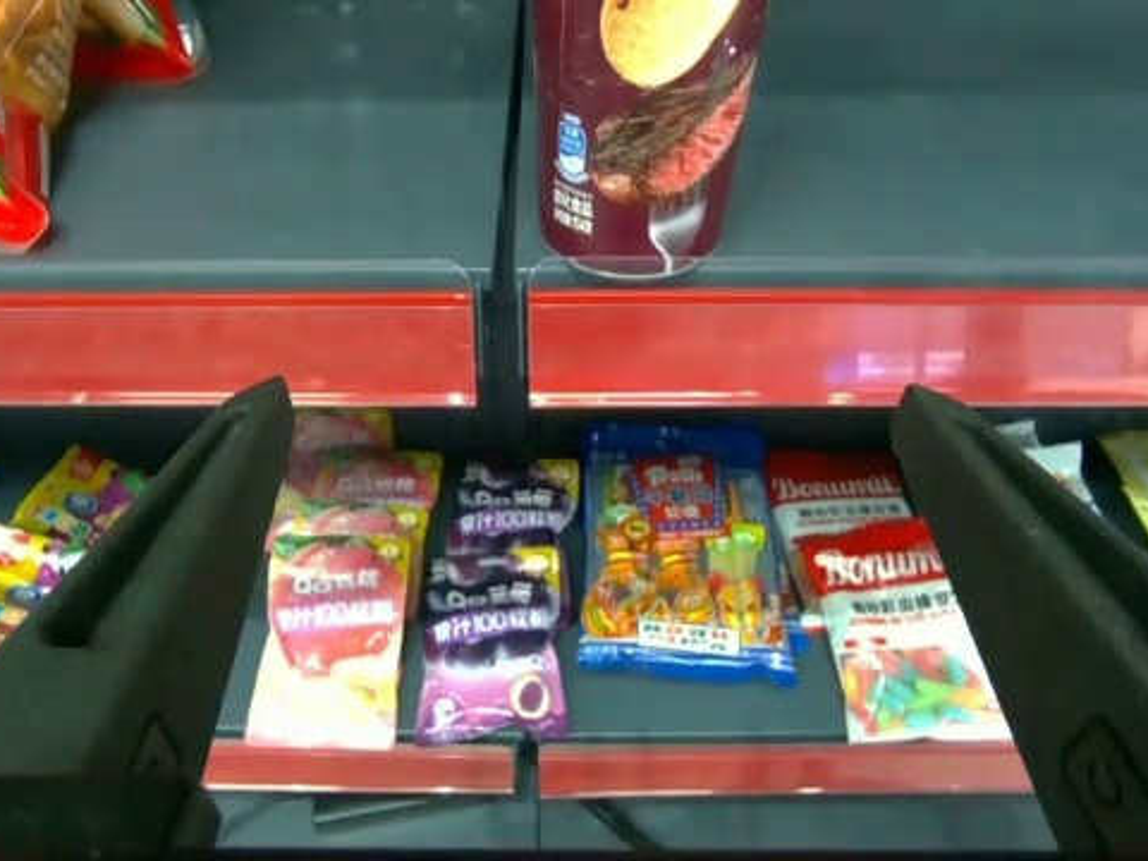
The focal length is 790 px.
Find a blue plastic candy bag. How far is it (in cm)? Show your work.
Pixel: (678, 551)
Endpoints: (589, 549), (773, 557)
Apparent span = √((773 - 589)² + (557 - 549)²) = 184 px
Actual span ≈ 14.5 cm
Depth = focal length × actual span / apparent span = 790 × 14.5 / 184 = 62.3 cm
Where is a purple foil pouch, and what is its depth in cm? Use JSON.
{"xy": [486, 634], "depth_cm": 58.5}
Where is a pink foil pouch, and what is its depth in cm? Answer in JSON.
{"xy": [321, 646], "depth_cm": 57.2}
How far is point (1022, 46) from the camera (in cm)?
38.7
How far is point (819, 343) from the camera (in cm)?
25.0
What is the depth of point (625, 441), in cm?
68.7
